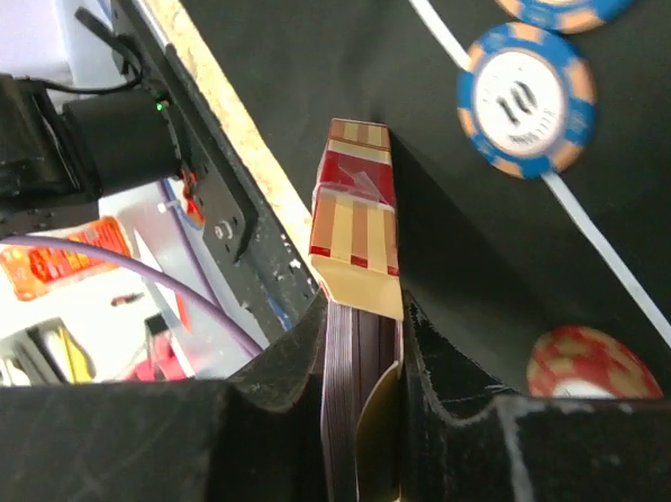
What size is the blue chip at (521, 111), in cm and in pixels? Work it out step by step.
Real size ≈ 3.8 cm
Endpoints: (500, 169), (550, 32)
Apparent size = √((550 - 500)² + (169 - 32)²) = 146 px
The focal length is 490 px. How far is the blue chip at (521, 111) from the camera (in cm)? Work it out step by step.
Depth = focal length · real size / apparent size = 490 · 3.8 / 146 = 12.8 cm
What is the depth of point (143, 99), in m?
0.311
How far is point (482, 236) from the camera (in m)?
0.162
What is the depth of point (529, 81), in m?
0.123
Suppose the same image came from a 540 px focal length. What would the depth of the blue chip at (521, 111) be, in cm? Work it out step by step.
Depth = focal length · real size / apparent size = 540 · 3.8 / 146 = 14.1 cm
